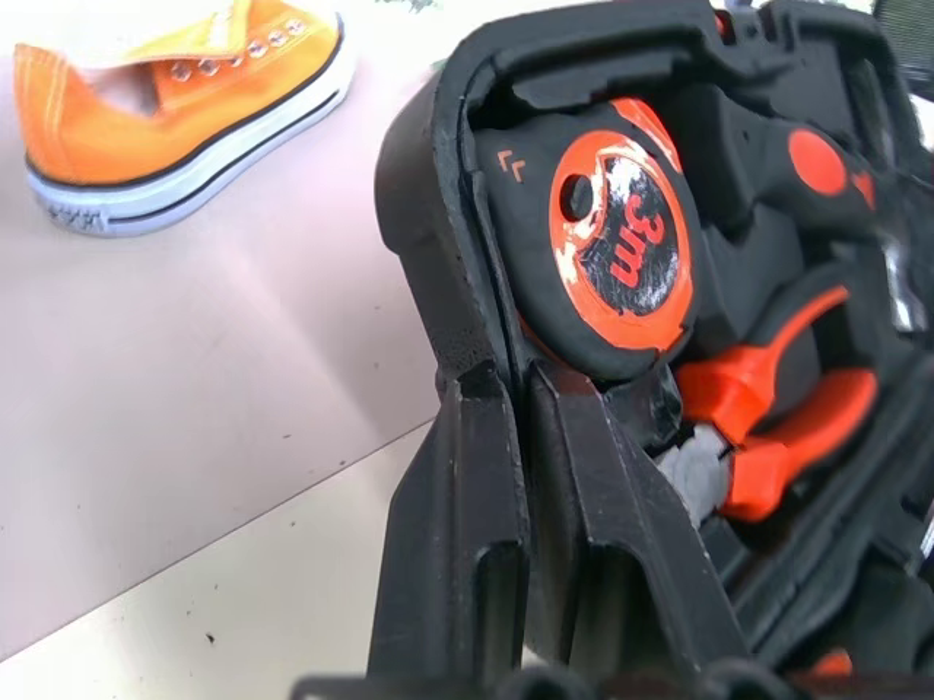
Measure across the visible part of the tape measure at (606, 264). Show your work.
Actual size ≈ 5.3 cm
Endpoints: (570, 115), (633, 376)
Apparent size = √((633 - 570)² + (376 - 115)²) = 268 px
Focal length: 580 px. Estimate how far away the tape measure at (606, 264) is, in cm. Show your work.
Distance from the camera = focal length · actual size / apparent size = 580 · 5.3 / 268 = 11.5 cm
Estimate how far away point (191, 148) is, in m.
0.240
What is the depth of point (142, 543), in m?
0.176
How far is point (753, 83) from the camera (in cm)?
15.1
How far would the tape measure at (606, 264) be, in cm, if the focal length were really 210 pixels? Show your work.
Distance from the camera = focal length · actual size / apparent size = 210 · 5.3 / 268 = 4.2 cm
